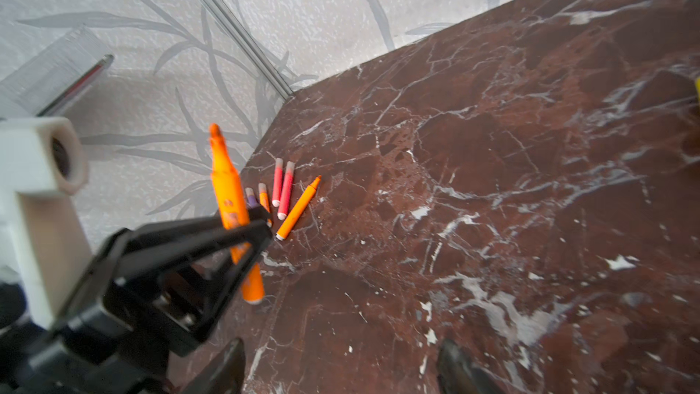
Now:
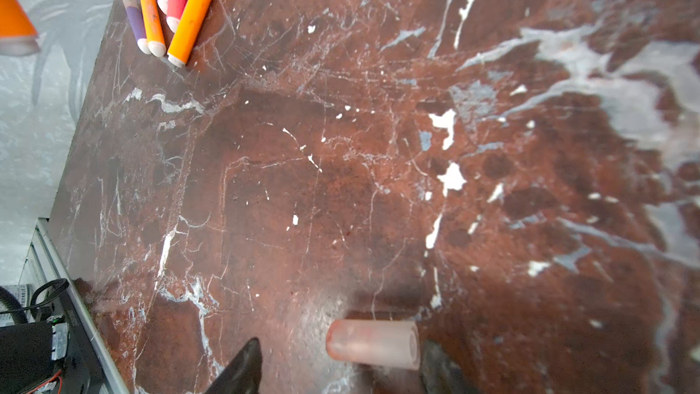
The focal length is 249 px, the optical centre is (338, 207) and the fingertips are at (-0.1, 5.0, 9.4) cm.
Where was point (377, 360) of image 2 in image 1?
out of view
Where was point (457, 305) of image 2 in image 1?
out of view
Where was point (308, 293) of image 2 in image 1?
out of view
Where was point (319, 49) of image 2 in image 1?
[367, 254]
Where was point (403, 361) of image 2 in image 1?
out of view
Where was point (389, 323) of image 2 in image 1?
out of view
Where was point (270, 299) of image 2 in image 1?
out of view
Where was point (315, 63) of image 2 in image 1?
[364, 261]
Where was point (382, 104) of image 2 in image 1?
[398, 291]
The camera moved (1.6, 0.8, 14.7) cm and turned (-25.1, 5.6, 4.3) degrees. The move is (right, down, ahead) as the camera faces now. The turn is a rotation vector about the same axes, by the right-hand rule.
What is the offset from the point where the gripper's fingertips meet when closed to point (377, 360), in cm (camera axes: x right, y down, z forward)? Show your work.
Match in image 1: out of view, so can't triangulate
Depth ≈ 9.6 cm
Right of the camera ≈ 1.5 cm
Down from the camera ≈ 5.5 cm
From the fingertips = (right, down, depth) − fingertips = (1.5, 5.5, 9.6) − (-0.1, 5.0, 9.4) = (1.6, 0.5, 0.2) cm
Would the fingertips close on that exact spot? yes
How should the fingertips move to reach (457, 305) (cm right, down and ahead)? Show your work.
Match in image 1: out of view, so can't triangulate
Depth ≈ 9.4 cm
Right of the camera ≈ 4.5 cm
Down from the camera ≈ 3.5 cm
From the fingertips = (right, down, depth) − fingertips = (4.5, 3.5, 9.4) − (-0.1, 5.0, 9.4) = (4.6, -1.5, 0.0) cm
Would the fingertips close on that exact spot? maybe
